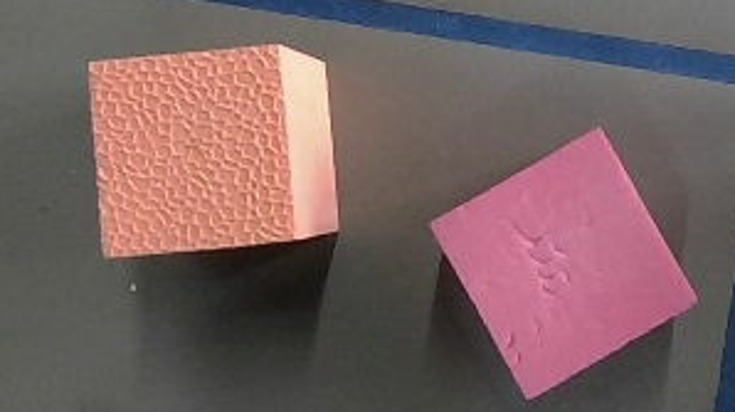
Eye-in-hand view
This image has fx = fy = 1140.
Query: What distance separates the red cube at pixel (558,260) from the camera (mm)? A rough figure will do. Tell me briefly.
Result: 340 mm, roughly.
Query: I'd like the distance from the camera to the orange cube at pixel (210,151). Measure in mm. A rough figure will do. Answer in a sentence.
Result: It's 343 mm away.
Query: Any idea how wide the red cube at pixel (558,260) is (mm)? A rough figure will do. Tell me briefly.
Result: About 59 mm.
